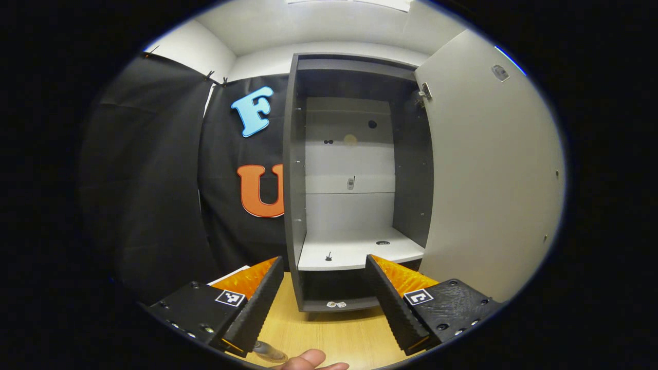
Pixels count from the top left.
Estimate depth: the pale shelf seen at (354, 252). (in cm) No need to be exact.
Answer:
40 centimetres
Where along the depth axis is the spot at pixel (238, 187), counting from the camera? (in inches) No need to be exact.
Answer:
29 inches
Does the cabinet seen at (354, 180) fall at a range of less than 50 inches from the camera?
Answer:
yes
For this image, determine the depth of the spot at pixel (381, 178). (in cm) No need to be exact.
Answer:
58 centimetres
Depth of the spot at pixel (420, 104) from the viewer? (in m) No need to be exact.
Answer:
0.35 metres
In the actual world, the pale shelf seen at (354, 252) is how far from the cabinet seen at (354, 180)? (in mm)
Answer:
284 millimetres
